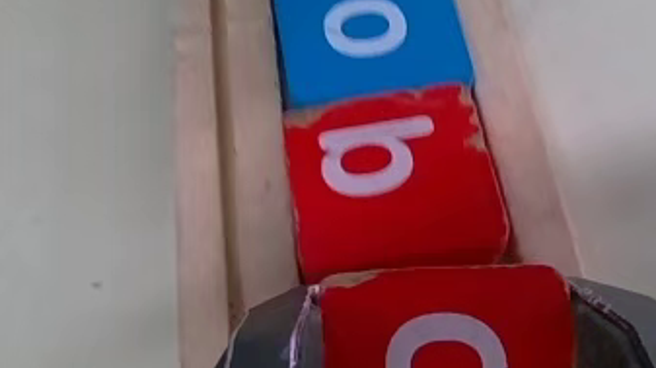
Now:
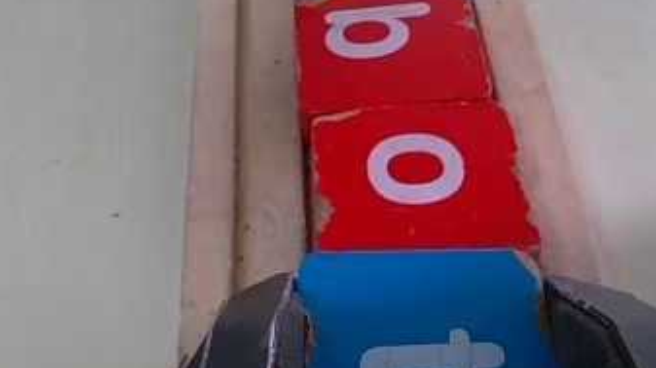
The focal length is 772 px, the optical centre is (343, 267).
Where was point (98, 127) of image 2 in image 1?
[71, 258]
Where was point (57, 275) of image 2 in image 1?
out of view
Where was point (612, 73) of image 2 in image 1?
[624, 179]
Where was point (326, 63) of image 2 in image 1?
[324, 203]
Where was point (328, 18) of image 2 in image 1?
[321, 142]
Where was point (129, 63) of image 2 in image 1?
[100, 174]
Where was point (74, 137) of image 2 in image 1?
[46, 270]
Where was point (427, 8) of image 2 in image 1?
[430, 125]
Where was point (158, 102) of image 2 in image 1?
[135, 224]
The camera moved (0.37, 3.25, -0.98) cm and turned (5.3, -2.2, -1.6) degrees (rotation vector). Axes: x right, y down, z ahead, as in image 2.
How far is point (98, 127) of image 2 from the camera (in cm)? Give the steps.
Same point in image 1: (71, 258)
Lens distortion: small
Without the rotation = (71, 258) rotated by (-5.3, 2.2, 1.6) degrees = (103, 322)
Shift in y = 322 − 127 = 195 px
Pixels from centre = 322 − 267 = 55 px
Depth = (focal length × move down − pixels from centre × move ahead) ÷ shift = (772 × 3.25 − 55 × (-0.98)) ÷ 195 = (2509 − (-53.9)) ÷ 195 = 2562.9 ÷ 195 = 13.1 cm
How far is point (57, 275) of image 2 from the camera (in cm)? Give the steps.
Same point in image 1: out of view, so can't triangulate
Depth by eye ≈ 11.5 cm
